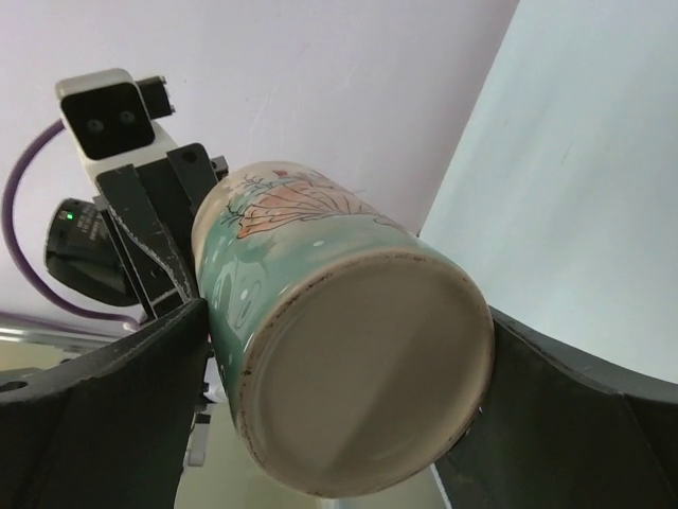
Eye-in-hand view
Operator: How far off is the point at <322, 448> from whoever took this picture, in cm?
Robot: 11 centimetres
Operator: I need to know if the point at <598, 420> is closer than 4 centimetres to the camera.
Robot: no
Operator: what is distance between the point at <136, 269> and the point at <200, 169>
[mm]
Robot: 67 millimetres
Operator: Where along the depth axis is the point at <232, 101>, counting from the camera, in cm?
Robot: 66 centimetres
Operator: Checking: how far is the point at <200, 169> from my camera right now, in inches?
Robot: 9 inches
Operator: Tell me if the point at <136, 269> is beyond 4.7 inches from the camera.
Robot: yes
